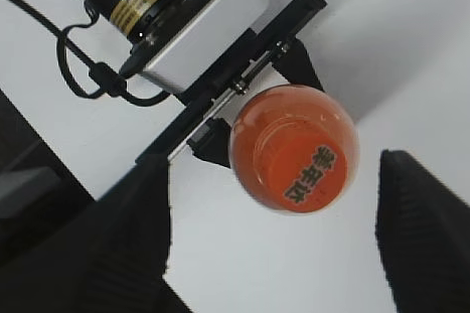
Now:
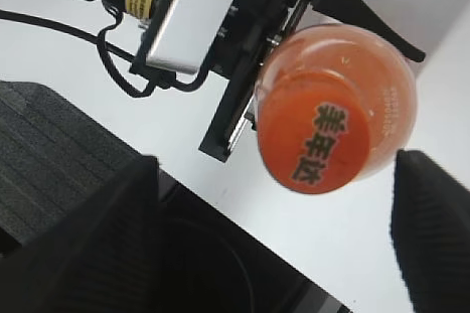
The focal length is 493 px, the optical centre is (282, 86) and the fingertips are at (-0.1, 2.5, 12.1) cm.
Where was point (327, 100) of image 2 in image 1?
[325, 143]
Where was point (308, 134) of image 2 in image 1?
[306, 164]
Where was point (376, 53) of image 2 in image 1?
[342, 119]
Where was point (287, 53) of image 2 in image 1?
[270, 101]
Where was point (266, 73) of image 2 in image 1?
[248, 113]
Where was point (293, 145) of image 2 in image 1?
[293, 170]
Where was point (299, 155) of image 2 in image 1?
[295, 179]
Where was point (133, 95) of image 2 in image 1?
[79, 94]
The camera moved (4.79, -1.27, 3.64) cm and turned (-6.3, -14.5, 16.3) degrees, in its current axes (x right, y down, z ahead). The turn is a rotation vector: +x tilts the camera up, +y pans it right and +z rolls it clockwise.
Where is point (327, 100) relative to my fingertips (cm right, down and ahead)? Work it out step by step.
Same point in image 1: (325, 143)
Lens distortion: small
With the camera's turn undone = (325, 143) rotated by (6.3, 14.5, -16.3) degrees = (462, 57)
Disparity in x = 462 − 327 = 135 px
Pixels from centre = 462 − 282 = 180 px
Depth = (focal length × move right − pixels from centre × move ahead) / disparity = (493 × 4.79 − 180 × 3.64) / 135 = (2361.47 − 655.2) / 135 = 1706.27 / 135 = 12.6 cm
Right of the camera = (x − centre x) × depth / focal length = (327 − 282) × 12.6 / 493 = 1.2 cm
Down from the camera = (y − centre y) × depth / focal length = (100 − 86) × 12.6 / 493 = 0.4 cm
Offset = (right, down, depth) − fingertips = (1.2, 0.4, 12.6) − (-0.1, 2.5, 12.1) = (1.3, -2.1, 0.5) cm
Would the fingertips close on that exact spot? no
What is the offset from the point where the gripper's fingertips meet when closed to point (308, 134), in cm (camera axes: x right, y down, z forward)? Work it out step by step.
Same point in image 1: (306, 164)
Lens distortion: small
With the camera's turn undone = (306, 164) rotated by (6.3, 14.5, -16.3) degrees = (447, 84)
Disparity in x = 447 − 308 = 139 px
Pixels from centre = 447 − 282 = 165 px
Depth = (focal length × move right − pixels from centre × move ahead) / disparity = (493 × 4.79 − 165 × 3.64) / 139 = (2361.47 − 600.6) / 139 = 1760.87 / 139 = 12.7 cm
Right of the camera = (x − centre x) × depth / focal length = (308 − 282) × 12.7 / 493 = 0.7 cm
Down from the camera = (y − centre y) × depth / focal length = (134 − 86) × 12.7 / 493 = 1.2 cm
Offset = (right, down, depth) − fingertips = (0.7, 1.2, 12.7) − (-0.1, 2.5, 12.1) = (0.8, -1.3, 0.6) cm
Would the fingertips close on that exact spot? maybe
